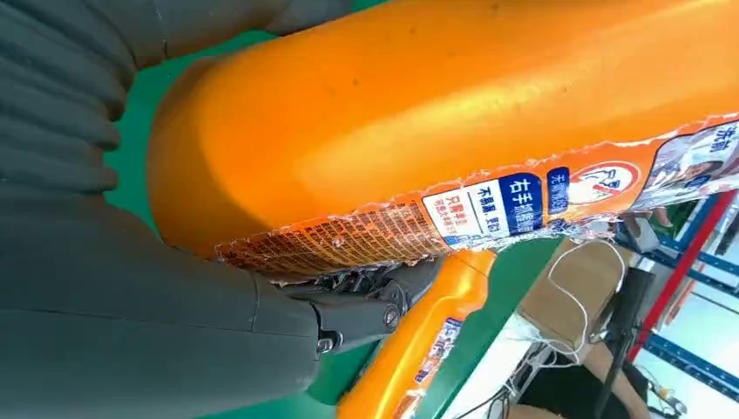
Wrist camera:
### Is the point at (453, 260) nearer the camera than the point at (635, 291) is? Answer yes or no.
yes

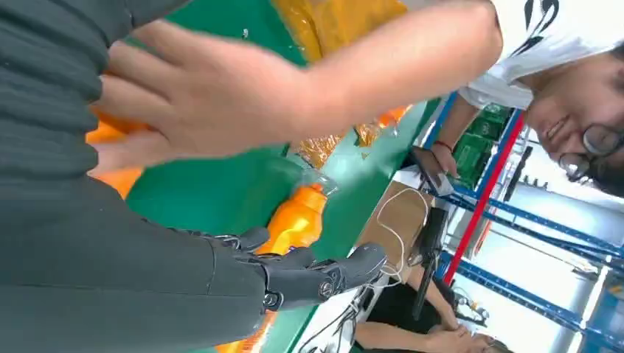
### Is the point at (426, 183) nearer the camera than the point at (142, 184) is? Answer yes or no.
no

